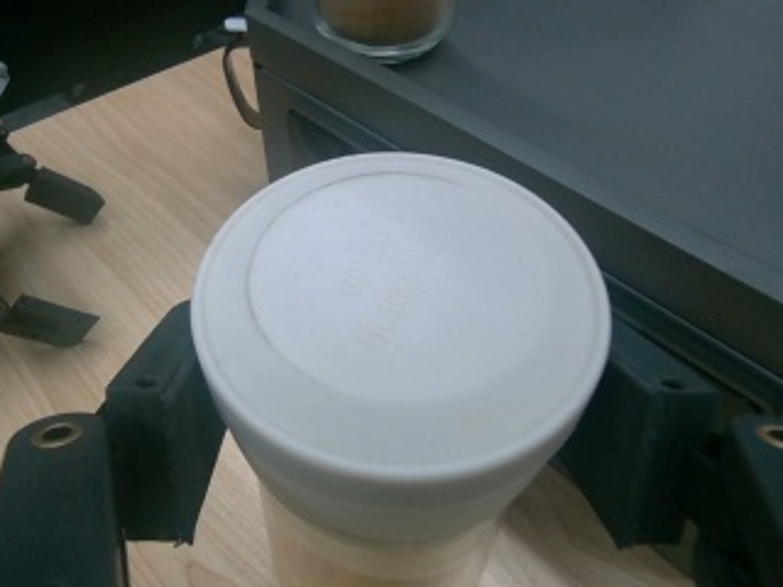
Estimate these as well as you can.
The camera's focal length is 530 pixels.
Jaw opening for the round white lid? [millimeters] Answer in JSON.
Answer:
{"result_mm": 56}
What distance is the round white lid from the camera at? [millimeters] Answer in JSON.
Answer:
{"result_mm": 72}
